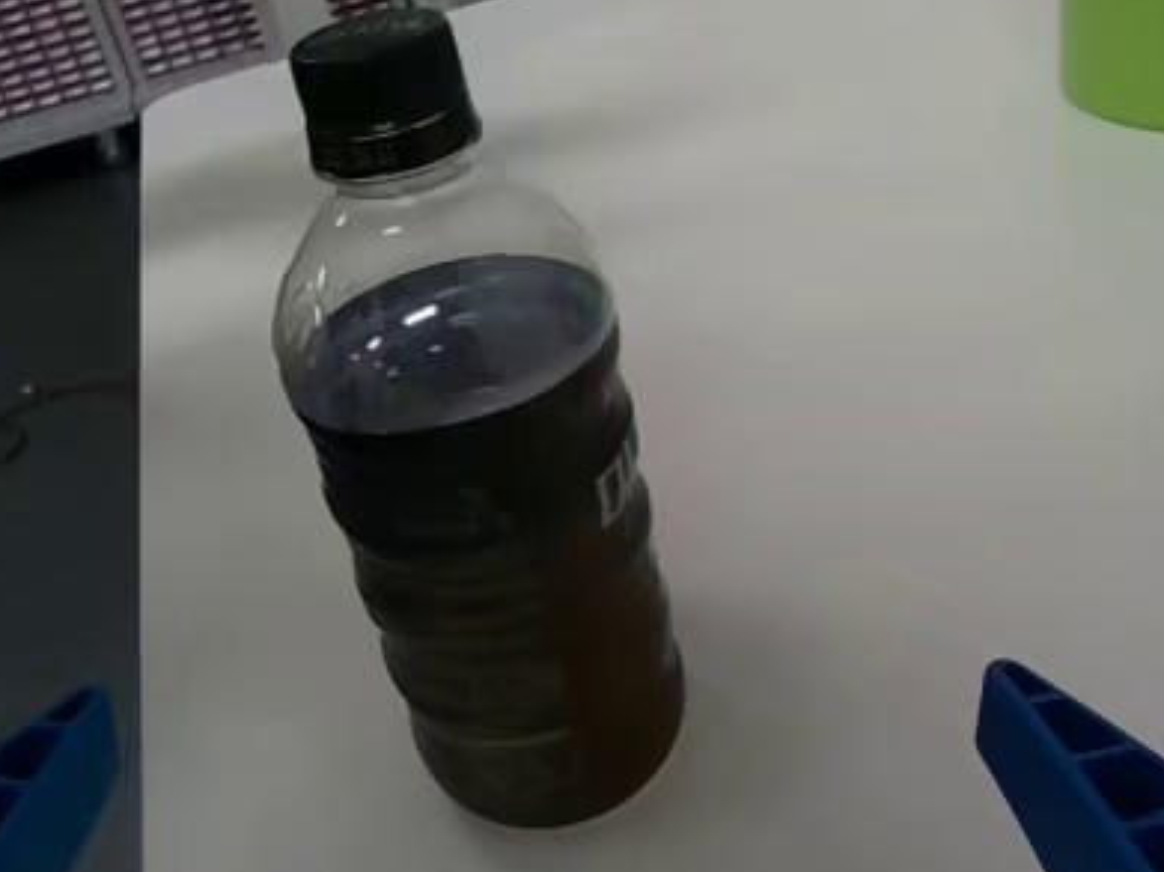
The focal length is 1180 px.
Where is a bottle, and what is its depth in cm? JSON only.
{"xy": [451, 364], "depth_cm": 21.0}
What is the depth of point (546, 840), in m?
0.274
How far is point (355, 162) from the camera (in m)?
0.205
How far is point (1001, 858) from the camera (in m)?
0.248
